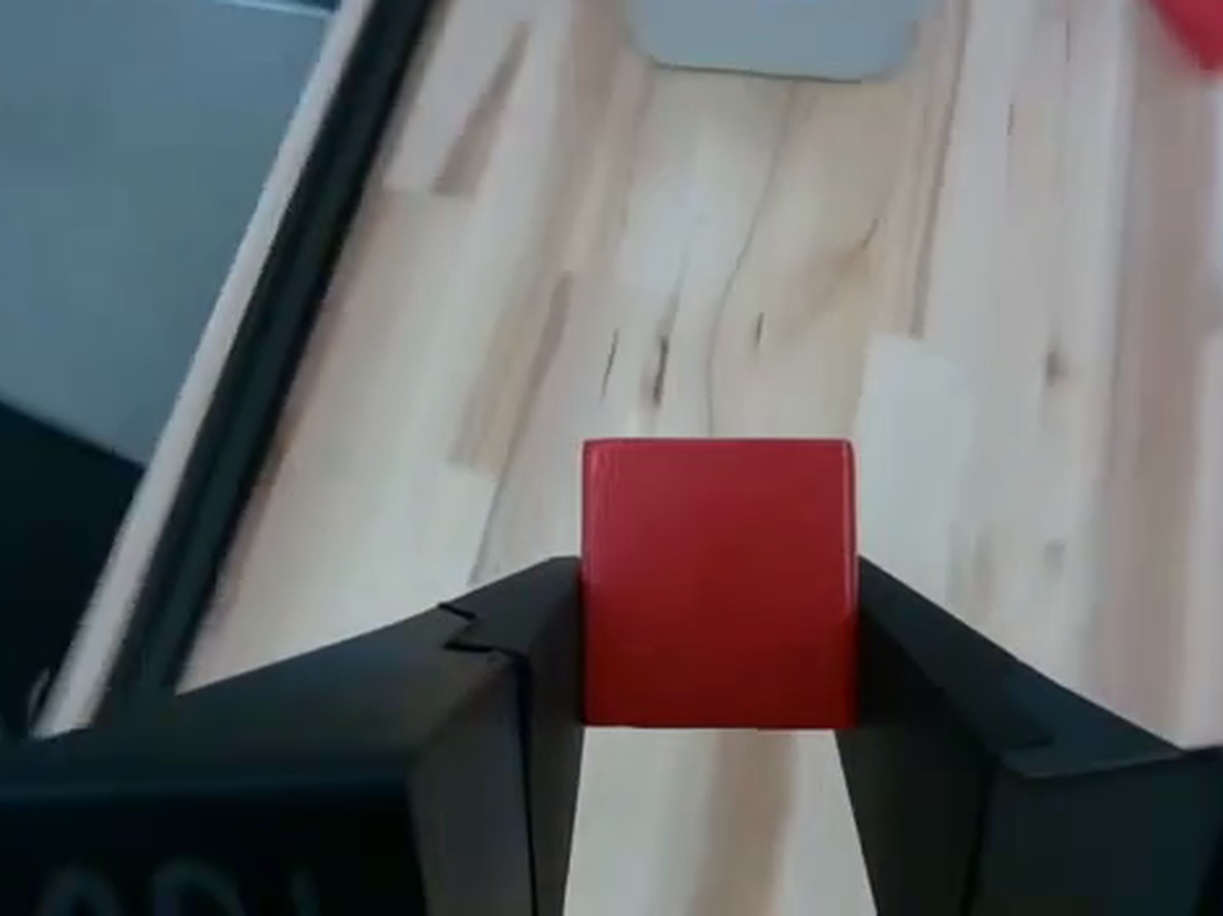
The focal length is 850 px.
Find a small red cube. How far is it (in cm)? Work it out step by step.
Position in the image: (719, 516)
Endpoints: (720, 441), (720, 727)
Span in the image = 727 - 441 = 286 px
Physical span ≈ 3.0 cm
Depth = focal length · physical span / span in the image = 850 · 3.0 / 286 = 8.9 cm
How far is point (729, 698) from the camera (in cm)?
8.9
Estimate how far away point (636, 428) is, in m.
0.339
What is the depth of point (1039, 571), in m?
0.315
